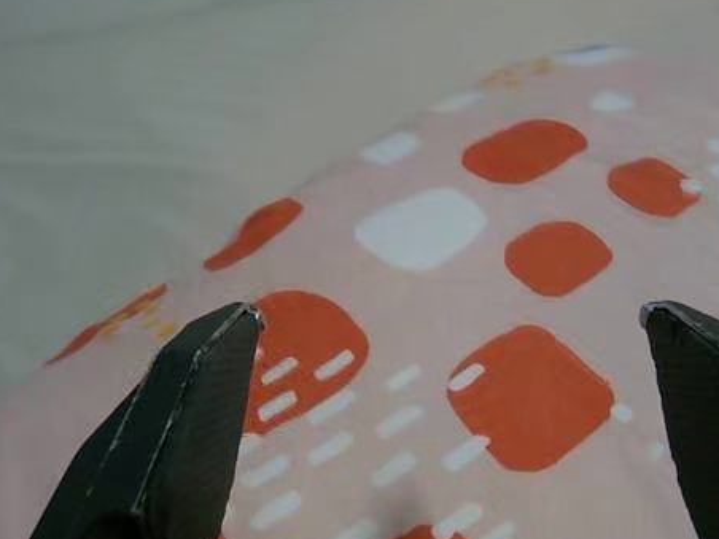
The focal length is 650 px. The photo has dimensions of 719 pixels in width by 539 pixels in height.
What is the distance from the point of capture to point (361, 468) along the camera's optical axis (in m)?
0.22

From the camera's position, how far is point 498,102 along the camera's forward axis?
0.38 m

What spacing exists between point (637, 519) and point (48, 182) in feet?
1.90

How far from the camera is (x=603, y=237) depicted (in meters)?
0.28

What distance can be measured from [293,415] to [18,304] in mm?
365

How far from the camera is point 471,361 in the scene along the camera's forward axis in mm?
245

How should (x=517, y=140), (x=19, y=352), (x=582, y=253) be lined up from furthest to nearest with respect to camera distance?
1. (x=19, y=352)
2. (x=517, y=140)
3. (x=582, y=253)

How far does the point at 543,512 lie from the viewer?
0.21m

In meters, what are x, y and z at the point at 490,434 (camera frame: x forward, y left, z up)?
(0.225, -0.046, -0.058)

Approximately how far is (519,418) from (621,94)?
9.13 inches

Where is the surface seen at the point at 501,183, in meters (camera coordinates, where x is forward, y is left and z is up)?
(0.311, -0.070, 0.042)

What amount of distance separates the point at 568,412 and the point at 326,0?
68.5 centimetres

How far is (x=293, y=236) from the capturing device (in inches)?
12.30

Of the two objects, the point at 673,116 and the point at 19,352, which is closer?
the point at 673,116

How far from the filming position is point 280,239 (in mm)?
315

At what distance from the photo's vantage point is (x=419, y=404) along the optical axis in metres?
0.23

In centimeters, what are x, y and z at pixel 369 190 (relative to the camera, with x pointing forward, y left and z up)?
(32.4, -0.6, 4.0)

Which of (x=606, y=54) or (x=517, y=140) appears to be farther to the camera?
(x=606, y=54)

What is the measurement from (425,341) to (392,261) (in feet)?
0.15

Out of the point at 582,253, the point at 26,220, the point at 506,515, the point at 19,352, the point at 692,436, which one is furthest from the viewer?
the point at 26,220

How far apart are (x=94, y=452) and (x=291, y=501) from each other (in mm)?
157

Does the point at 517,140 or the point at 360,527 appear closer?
the point at 360,527

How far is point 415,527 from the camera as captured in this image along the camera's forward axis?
0.21 meters
